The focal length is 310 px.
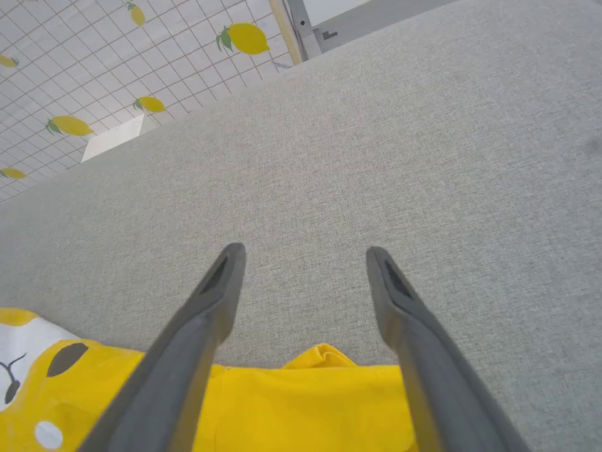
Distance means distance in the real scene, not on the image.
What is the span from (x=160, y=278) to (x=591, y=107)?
13.55 inches

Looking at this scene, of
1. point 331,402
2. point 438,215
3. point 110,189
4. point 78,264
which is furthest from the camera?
point 110,189

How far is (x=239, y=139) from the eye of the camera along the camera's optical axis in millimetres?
311

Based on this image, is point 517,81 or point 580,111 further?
point 517,81

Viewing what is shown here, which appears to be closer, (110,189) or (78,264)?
(78,264)

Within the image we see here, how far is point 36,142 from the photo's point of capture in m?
0.913

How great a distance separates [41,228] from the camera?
35.8 centimetres

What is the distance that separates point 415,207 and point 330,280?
7.6cm

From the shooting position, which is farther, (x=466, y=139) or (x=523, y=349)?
(x=466, y=139)

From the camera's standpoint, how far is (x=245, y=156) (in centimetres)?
29.3

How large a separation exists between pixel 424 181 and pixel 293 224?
0.323ft

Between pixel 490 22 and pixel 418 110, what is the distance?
0.133 meters

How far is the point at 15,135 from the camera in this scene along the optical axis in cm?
88.1

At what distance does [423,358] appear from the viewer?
71 mm

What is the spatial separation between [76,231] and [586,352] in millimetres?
426

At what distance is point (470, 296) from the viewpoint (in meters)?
0.179

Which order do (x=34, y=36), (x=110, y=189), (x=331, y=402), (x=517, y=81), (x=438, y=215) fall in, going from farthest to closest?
(x=34, y=36), (x=110, y=189), (x=517, y=81), (x=438, y=215), (x=331, y=402)

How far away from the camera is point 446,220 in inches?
7.98

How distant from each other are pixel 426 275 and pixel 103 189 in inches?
13.86

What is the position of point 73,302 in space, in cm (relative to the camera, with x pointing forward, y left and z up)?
(27.3, 20.7, -6.9)

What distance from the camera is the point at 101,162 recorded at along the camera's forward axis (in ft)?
1.295

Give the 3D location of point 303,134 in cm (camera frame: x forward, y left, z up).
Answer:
(28.2, -0.3, 8.3)

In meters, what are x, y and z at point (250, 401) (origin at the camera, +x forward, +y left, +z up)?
(0.164, 0.026, -0.093)
